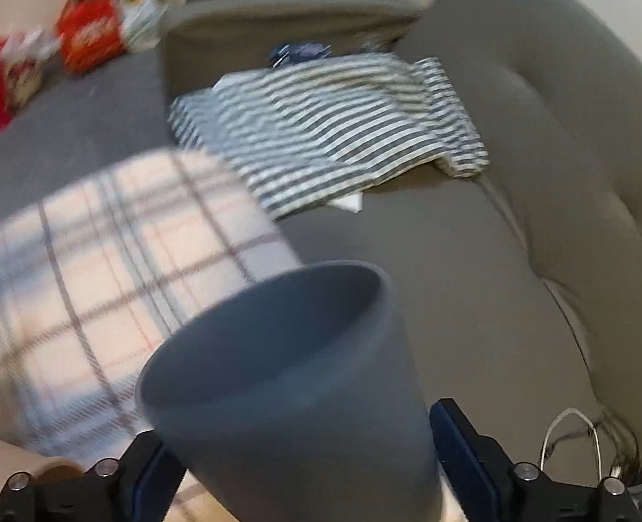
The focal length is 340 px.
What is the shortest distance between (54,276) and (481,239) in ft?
1.938

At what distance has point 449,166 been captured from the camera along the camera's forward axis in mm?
570

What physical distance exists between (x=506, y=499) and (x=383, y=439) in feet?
0.118

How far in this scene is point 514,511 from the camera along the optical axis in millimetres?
54

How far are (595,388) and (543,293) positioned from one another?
0.246 meters

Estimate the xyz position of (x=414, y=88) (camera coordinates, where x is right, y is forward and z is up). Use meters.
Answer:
(0.177, 0.583, 0.338)

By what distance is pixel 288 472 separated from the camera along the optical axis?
0.200 feet

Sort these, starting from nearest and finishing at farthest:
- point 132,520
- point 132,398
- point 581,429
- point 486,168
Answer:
1. point 132,520
2. point 132,398
3. point 581,429
4. point 486,168

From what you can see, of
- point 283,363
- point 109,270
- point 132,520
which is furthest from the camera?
point 109,270

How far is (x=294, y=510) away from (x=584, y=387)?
0.702 m

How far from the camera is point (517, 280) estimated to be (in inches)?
21.35

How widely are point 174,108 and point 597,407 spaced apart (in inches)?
38.14

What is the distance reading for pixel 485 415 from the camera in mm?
407

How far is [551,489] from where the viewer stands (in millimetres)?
55

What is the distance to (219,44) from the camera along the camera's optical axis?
0.509 metres

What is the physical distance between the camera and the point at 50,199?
16.2 cm

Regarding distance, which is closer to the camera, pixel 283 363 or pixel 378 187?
pixel 283 363

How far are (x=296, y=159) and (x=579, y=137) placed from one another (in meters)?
0.497

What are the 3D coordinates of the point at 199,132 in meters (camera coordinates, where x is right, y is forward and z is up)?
(-0.173, 0.450, 0.190)

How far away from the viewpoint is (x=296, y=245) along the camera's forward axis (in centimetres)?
43.9

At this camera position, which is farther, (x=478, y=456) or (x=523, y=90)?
(x=523, y=90)

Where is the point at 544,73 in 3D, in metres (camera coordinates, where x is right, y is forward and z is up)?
(0.405, 0.459, 0.363)

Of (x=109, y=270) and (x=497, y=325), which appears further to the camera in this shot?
(x=497, y=325)
